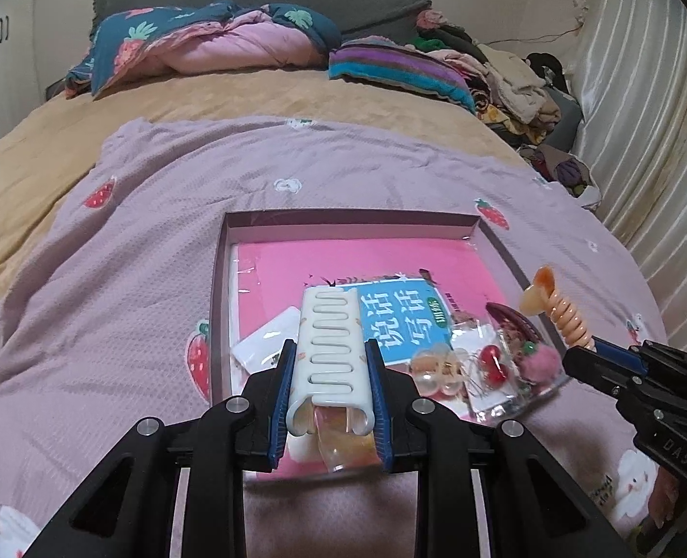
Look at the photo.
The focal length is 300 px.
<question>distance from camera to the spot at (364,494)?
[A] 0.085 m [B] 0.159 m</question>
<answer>[B]</answer>
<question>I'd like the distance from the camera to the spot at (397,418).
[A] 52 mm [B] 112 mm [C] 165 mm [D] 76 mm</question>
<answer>[D]</answer>
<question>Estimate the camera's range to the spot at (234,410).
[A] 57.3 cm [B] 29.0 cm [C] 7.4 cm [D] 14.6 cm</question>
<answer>[C]</answer>
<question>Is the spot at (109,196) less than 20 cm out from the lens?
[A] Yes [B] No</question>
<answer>[B]</answer>
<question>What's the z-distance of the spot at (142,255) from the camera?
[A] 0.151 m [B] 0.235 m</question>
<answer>[B]</answer>
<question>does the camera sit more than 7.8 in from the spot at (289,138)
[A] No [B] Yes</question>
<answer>[B]</answer>
